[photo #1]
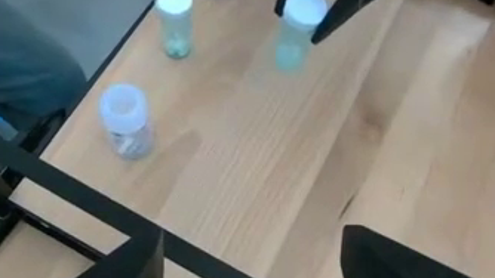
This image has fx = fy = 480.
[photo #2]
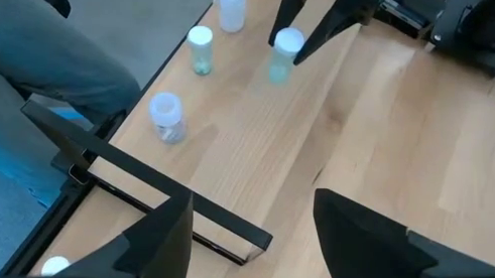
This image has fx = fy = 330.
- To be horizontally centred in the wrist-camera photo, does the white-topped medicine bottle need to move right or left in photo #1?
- Right
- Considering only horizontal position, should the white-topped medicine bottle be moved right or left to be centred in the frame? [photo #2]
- Right
